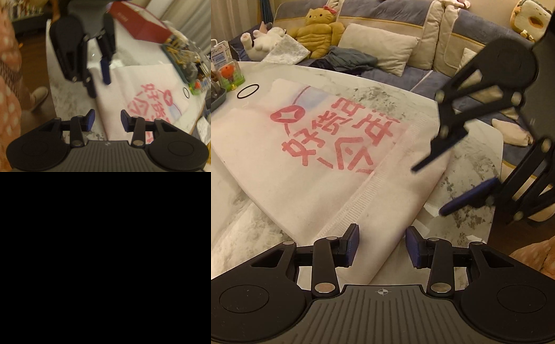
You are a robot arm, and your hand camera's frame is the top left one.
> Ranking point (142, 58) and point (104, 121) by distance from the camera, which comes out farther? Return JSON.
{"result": "point (142, 58)"}
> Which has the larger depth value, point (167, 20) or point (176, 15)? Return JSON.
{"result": "point (167, 20)"}
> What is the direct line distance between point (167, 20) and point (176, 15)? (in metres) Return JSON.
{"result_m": 0.261}
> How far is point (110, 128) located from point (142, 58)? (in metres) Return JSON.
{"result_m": 0.289}
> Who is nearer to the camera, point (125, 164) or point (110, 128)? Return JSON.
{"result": "point (125, 164)"}
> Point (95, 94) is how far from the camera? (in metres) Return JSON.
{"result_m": 0.179}
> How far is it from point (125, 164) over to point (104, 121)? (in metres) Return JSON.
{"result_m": 0.155}
